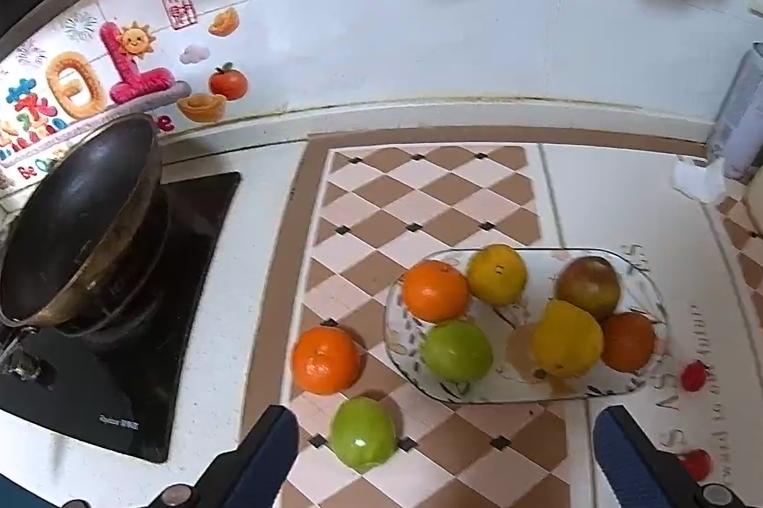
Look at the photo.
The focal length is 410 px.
**Question:** How far is the green fruit from me, looking through this camera (cm)? Reply in plain English.
**Answer:** The green fruit appears at a camera distance of 30.9 centimetres.

**Question:** Hey, how wide's the green fruit (cm)? Reply in plain English.
**Answer:** To fit around the green fruit, the fingers should spread 5.9 centimetres.

**Question:** How much distance separates the camera from the patterned oval plate (cm)? Reply in plain English.
**Answer:** Seen from the camera, the patterned oval plate lies at a depth of 34.2 centimetres.

